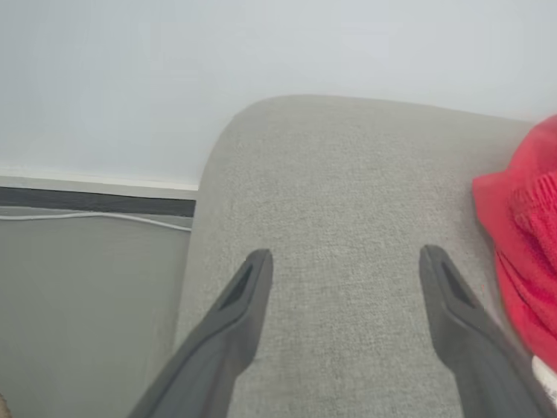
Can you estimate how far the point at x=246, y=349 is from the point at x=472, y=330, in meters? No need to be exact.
About 0.05m
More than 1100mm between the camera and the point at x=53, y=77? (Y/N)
N
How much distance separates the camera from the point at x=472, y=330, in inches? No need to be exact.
About 3in
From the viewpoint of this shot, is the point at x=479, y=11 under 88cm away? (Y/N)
Y
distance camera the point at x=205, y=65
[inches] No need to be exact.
About 20in
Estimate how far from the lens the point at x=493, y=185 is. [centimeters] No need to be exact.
About 22cm
